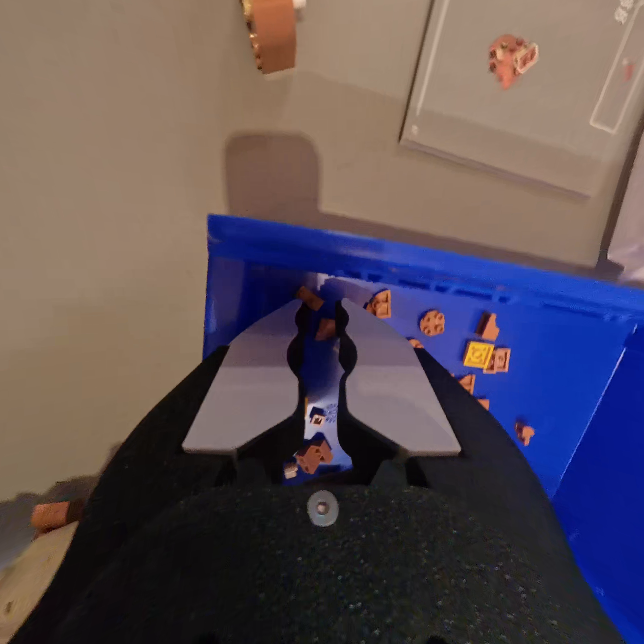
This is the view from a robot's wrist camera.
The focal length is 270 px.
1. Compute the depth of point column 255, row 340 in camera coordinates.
Looks like 10 centimeters.
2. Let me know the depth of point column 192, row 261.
15 centimeters or so.
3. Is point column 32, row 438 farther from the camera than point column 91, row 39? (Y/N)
Y
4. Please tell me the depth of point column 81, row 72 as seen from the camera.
Roughly 12 centimeters.
